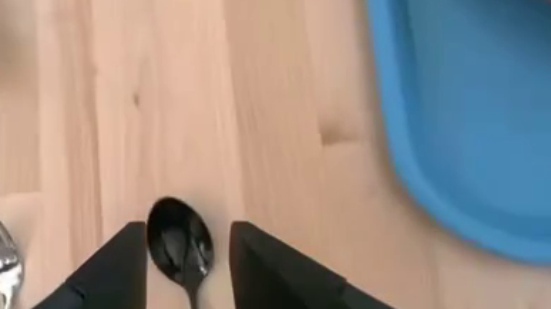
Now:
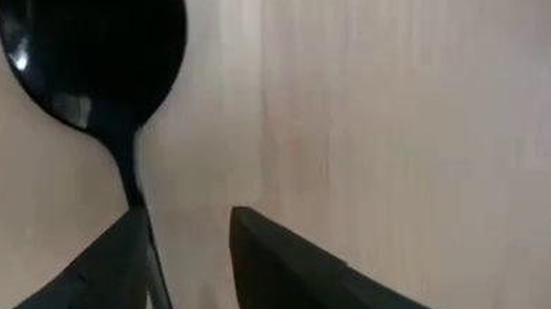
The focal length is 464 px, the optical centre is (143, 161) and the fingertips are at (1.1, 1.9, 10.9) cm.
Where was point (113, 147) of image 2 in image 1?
[189, 287]
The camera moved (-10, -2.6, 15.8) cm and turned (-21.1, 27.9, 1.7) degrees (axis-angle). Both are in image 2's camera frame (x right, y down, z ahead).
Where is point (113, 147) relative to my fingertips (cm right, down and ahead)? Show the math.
Same point in image 1: (189, 287)
Lens distortion: small
Corrected for the turn = (189, 287) rotated by (21.1, -27.9, -1.7) degrees = (-46, 114)
Disparity in x = -46 − 113 = -159 px
Pixels from centre = -46 − 143 = -189 px
Depth = (focal length × move right − pixels from centre × move ahead) ÷ disparity = (464 × (-10) − (-189) × 15.8) ÷ (-159) = (-4640 − (-2986.2)) ÷ (-159) = -1653.8 ÷ (-159) = 10.4 cm
Right of the camera = (x − centre x) × depth ÷ focal length = (113 − 143) × 10.4 ÷ 464 = -0.7 cm
Down from the camera = (y − centre y) × depth ÷ focal length = (147 − 161) × 10.4 ÷ 464 = -0.3 cm
Offset = (right, down, depth) − fingertips = (-0.7, -0.3, 10.4) − (1.1, 1.9, 10.9) = (-1.8, -2.2, -0.5) cm
Would the fingertips close on that exact spot? no
